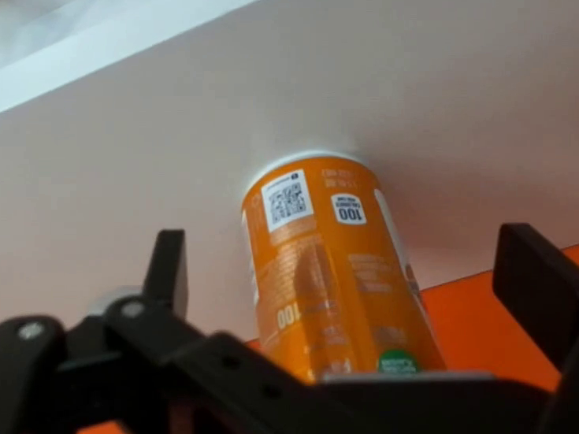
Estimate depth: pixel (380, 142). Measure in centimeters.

about 21.7 cm

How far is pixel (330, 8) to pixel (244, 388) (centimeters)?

about 12.1 cm

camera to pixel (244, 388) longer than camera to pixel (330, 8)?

no

